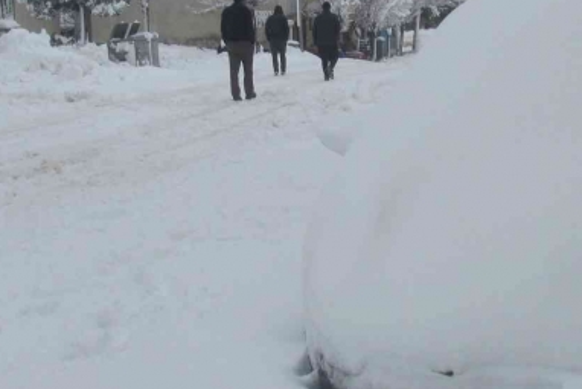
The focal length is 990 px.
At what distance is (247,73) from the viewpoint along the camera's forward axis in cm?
1587

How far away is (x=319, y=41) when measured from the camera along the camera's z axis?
21.2m

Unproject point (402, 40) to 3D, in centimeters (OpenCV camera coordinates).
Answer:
(582, -799, 5094)

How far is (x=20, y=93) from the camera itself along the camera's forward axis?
18.1 meters

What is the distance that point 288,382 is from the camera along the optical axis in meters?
3.44

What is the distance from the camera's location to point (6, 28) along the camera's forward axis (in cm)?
2549

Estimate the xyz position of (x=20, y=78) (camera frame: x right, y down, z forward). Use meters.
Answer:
(-5.82, -2.50, 21.63)

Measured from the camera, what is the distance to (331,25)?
844 inches

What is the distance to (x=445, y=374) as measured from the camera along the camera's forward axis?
2874mm

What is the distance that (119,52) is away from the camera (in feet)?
106

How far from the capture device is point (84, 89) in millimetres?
19370
